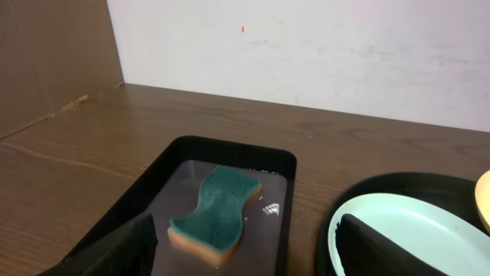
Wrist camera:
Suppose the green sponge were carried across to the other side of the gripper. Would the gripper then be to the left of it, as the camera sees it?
yes
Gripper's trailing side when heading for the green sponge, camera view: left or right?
right
